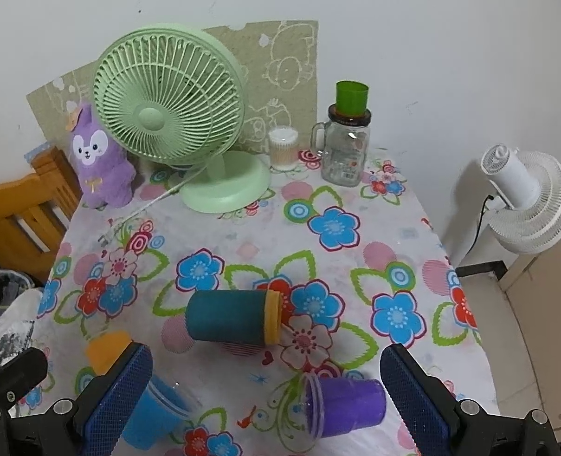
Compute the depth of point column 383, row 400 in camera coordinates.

230 mm.

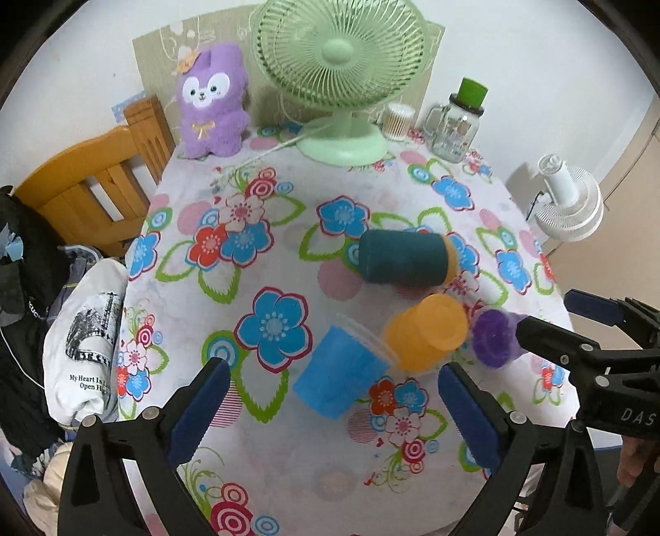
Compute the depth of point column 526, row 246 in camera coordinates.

367 mm.

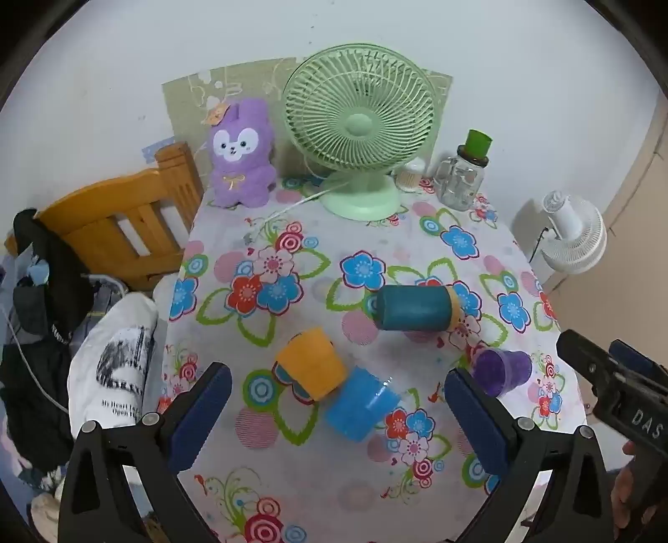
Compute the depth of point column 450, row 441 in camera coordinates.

275 mm.

